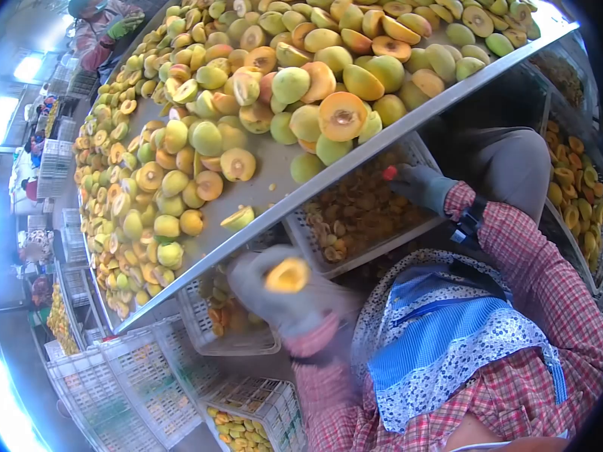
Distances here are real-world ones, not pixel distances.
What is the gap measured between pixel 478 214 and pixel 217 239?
49.1 centimetres

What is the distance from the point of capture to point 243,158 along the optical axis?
14.76 inches

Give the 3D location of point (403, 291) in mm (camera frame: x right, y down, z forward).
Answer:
(172, 109, 352)

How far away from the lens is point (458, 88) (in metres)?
0.229

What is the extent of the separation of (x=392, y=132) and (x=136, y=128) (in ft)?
2.524

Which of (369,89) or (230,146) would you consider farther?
(230,146)

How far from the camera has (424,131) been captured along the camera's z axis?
20.18 inches

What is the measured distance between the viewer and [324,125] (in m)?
0.273

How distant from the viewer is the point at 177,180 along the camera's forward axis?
40.2 cm

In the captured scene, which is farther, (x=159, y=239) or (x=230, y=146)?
(x=159, y=239)

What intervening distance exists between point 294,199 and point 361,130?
0.131 m

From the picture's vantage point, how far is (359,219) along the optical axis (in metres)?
0.582

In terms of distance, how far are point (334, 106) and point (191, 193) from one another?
318mm

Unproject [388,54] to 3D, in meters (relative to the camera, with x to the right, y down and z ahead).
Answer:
(0.138, -0.264, 0.267)

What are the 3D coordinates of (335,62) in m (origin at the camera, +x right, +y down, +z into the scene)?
(0.056, -0.252, 0.292)

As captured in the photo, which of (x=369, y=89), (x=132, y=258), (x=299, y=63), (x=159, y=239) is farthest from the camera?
(x=132, y=258)

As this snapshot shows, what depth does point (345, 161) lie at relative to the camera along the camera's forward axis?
0.296 meters

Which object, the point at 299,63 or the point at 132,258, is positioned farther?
the point at 132,258

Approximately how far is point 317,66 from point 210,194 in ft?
0.961

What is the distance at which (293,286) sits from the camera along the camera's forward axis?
303mm

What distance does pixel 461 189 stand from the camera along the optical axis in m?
0.291

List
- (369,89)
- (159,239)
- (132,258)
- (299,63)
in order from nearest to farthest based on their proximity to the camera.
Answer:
1. (369,89)
2. (299,63)
3. (159,239)
4. (132,258)

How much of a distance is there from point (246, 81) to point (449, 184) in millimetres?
356
